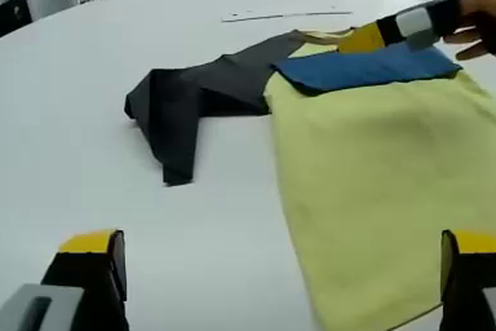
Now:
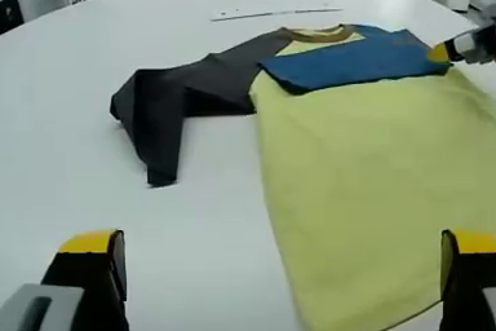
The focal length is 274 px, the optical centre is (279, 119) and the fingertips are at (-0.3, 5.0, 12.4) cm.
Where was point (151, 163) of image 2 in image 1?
[167, 162]
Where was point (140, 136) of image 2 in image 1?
[155, 135]
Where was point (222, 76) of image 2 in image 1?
[237, 77]
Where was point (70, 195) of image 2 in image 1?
[82, 194]
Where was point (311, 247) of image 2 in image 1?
[326, 246]
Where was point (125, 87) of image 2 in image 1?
[140, 86]
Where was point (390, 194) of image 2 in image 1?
[401, 195]
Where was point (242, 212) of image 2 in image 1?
[258, 211]
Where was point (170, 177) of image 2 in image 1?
[186, 177]
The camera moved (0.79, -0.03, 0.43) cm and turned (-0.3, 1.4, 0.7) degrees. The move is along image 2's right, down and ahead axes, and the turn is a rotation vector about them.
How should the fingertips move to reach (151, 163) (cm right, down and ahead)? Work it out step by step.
In image 1: (167, 162)
Lens distortion: too large to triangulate
Depth by eye ~ 22.2 cm
Right of the camera ~ -11.4 cm
Down from the camera ~ 3.9 cm
Offset = (right, down, depth) - fingertips = (-11.4, 3.9, 22.2) - (-0.3, 5.0, 12.4) = (-11.1, -1.1, 9.8) cm
Would the fingertips close on that exact spot? no
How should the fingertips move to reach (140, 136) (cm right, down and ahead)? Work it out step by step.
In image 1: (155, 135)
Lens distortion: too large to triangulate
Depth by eye ~ 23.4 cm
Right of the camera ~ -13.2 cm
Down from the camera ~ 1.6 cm
Offset = (right, down, depth) - fingertips = (-13.2, 1.6, 23.4) - (-0.3, 5.0, 12.4) = (-12.9, -3.4, 11.0) cm
Would the fingertips close on that exact spot? no
